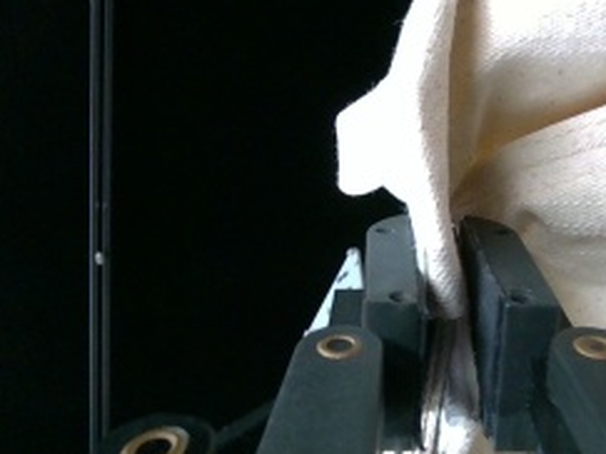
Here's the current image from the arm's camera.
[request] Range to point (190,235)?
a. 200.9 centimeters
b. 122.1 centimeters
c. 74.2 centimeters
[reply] b.
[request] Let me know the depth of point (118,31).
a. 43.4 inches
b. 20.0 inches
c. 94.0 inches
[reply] a.
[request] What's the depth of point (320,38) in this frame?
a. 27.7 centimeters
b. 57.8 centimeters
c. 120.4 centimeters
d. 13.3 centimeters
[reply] c.
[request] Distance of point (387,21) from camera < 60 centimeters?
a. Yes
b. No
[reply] b.
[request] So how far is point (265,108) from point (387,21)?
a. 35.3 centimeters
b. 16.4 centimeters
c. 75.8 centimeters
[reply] a.
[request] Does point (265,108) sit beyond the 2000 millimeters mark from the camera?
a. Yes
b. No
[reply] b.
